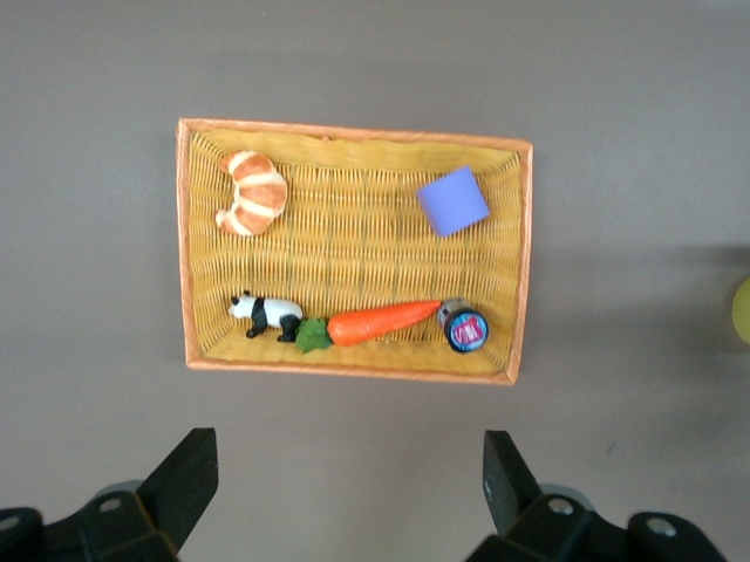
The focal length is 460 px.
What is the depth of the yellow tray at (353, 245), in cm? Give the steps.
Real size ≈ 40.0 cm
Edge pixels: (179, 242), (528, 260)
Size in pixels = √((528 - 179)² + (260 - 242)²) = 349 px
Distance = focal length × real size / size in pixels = 460 × 40.0 / 349 = 52.7 cm
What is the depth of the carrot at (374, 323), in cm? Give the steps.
Real size ≈ 13.1 cm
Edge pixels: (328, 332), (432, 314)
Size in pixels = √((432 - 328)² + (332 - 314)²) = 106 px
Distance = focal length × real size / size in pixels = 460 × 13.1 / 106 = 56.8 cm
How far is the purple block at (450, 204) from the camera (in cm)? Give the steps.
Real size ≈ 6.5 cm
Edge pixels: (426, 216), (479, 190)
Size in pixels = √((479 - 426)² + (216 - 190)²) = 59 px
Distance = focal length × real size / size in pixels = 460 × 6.5 / 59 = 50.7 cm
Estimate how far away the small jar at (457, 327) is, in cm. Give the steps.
Real size ≈ 4.7 cm
Edge pixels: (444, 334), (482, 315)
Size in pixels = √((482 - 444)² + (334 - 315)²) = 42 px
Distance = focal length × real size / size in pixels = 460 × 4.7 / 42 = 51.5 cm
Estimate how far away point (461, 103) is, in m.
0.558
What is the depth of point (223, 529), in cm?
62.7
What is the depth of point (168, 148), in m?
0.555
